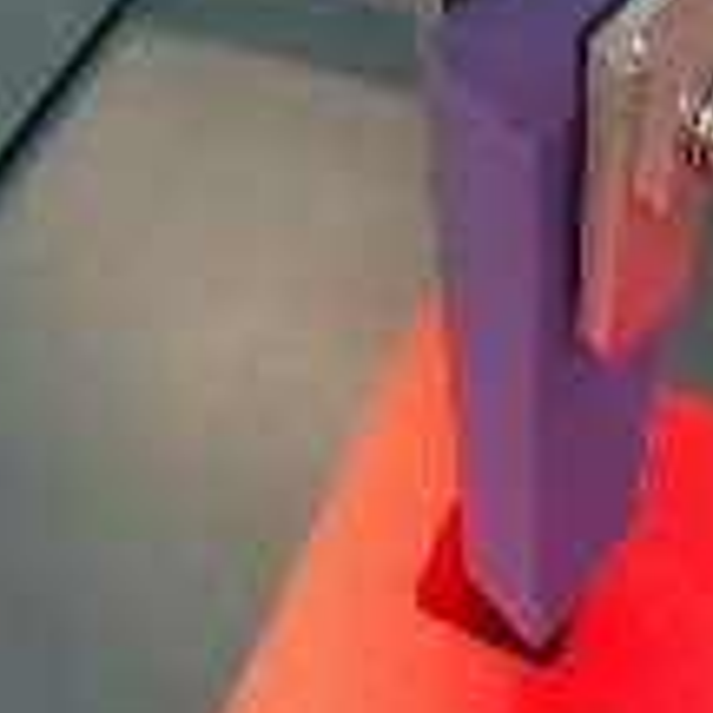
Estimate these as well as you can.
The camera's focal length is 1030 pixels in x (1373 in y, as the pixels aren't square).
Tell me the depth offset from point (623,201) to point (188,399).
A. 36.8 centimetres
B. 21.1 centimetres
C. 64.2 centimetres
B.

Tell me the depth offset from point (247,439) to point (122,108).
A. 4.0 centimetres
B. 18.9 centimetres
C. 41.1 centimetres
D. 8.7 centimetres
D.

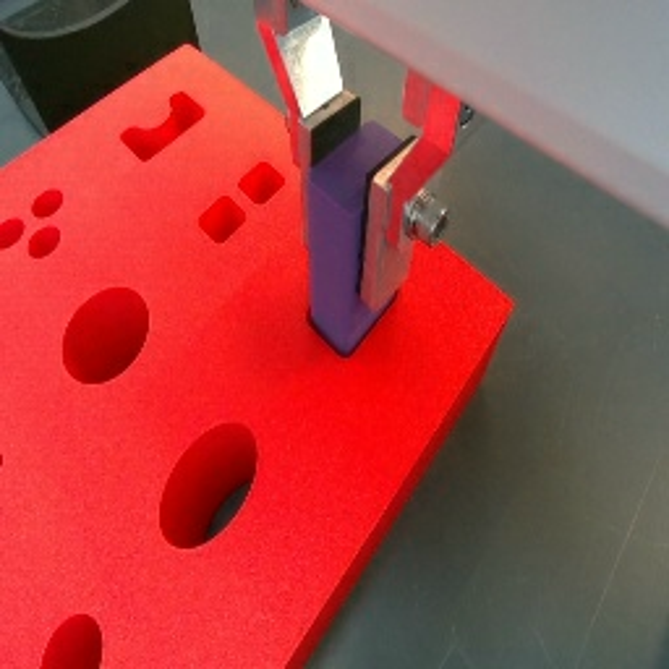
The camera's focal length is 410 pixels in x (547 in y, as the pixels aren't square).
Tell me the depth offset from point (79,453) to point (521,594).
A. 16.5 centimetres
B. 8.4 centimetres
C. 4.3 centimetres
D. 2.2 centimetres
D.

